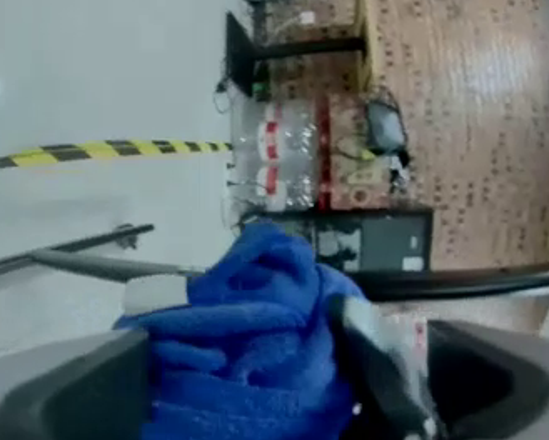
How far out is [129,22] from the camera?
0.526 meters

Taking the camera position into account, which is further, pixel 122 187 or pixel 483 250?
pixel 483 250

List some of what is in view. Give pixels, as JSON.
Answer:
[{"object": "cloth", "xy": [241, 369]}]

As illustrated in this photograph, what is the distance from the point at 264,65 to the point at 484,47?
1.520 meters

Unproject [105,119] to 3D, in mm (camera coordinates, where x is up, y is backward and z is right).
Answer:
(238, -514, -403)

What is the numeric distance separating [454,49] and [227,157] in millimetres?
1617

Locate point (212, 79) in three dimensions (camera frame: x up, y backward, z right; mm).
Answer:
(630, -1022, -279)

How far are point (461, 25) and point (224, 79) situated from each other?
5.268 feet

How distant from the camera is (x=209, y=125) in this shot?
101.7cm

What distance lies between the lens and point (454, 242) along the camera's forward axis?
4.947 ft

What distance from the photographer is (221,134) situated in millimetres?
1127

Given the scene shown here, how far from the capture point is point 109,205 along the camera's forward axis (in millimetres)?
543

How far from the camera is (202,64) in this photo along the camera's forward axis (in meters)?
0.923

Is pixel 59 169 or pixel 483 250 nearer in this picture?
pixel 59 169

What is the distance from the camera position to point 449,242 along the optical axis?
4.977ft

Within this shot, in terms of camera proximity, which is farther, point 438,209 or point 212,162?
point 438,209

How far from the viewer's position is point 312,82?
1499 mm

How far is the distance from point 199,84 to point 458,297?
3.492ft
